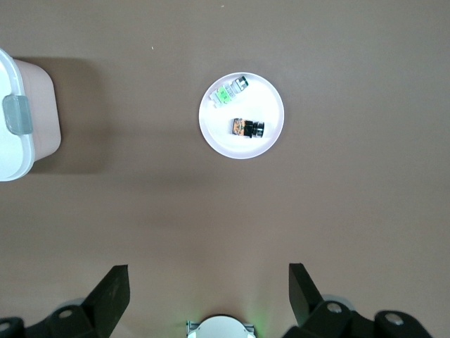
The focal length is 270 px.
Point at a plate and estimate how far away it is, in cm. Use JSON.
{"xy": [258, 103], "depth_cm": 59.1}
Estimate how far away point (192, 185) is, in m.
0.648
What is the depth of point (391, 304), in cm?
72.1
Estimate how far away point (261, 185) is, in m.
0.644
